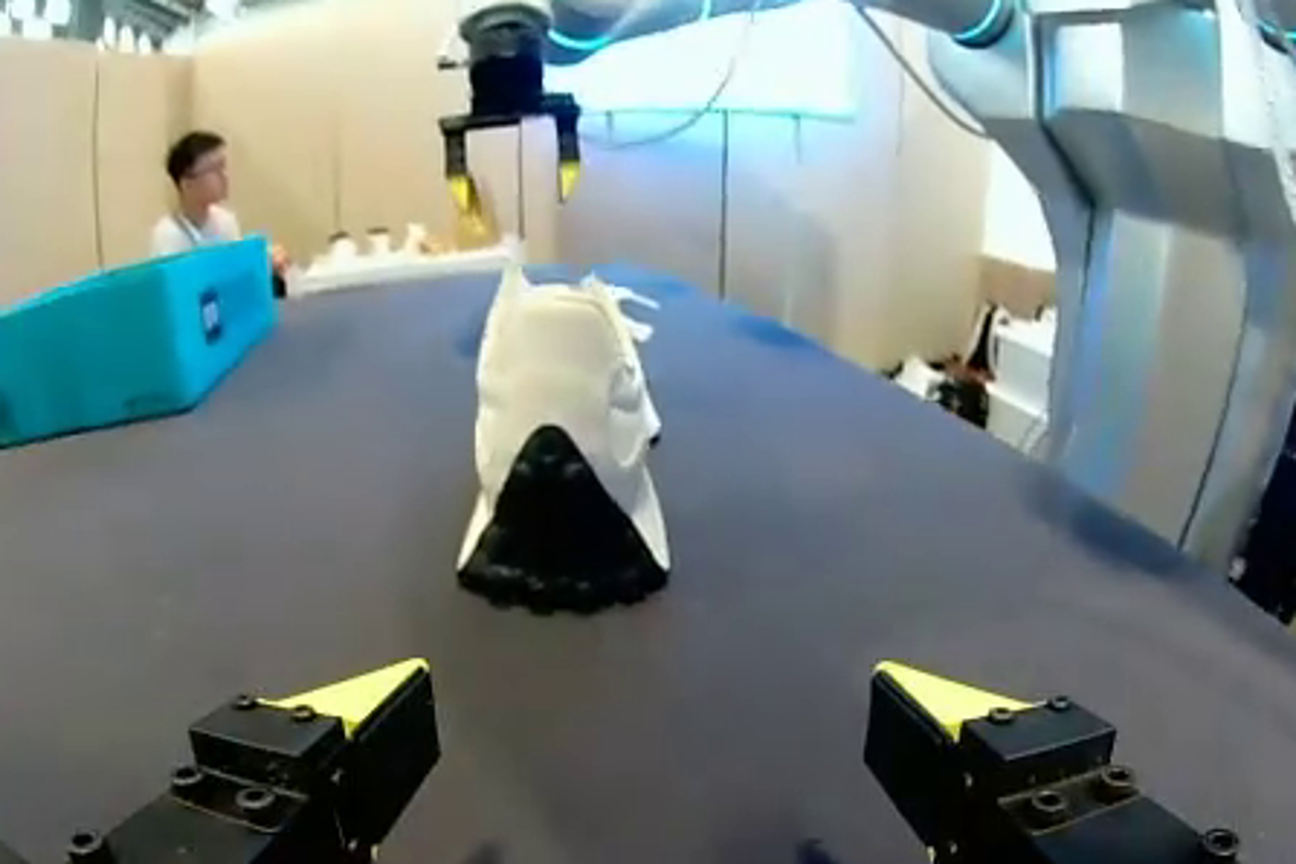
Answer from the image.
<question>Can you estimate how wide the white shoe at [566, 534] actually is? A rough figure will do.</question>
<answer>3 inches</answer>
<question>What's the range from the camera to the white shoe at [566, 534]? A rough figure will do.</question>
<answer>9 inches</answer>
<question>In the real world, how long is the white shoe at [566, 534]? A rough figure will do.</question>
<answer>5 inches</answer>
